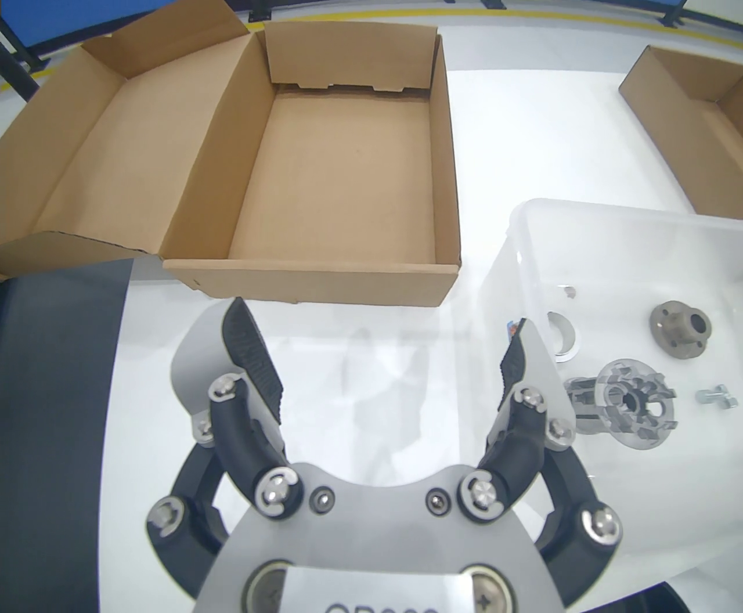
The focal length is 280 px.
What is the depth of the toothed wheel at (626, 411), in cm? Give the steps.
Actual span ≈ 5.7 cm
Endpoints: (611, 362), (638, 449)
Span in the image = √((638 - 611)² + (449 - 362)²) = 91 px
Depth = focal length × actual span / span in the image = 280 × 5.7 / 91 = 17.5 cm
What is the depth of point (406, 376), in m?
0.230
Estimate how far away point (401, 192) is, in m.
0.294
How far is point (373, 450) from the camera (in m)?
0.212
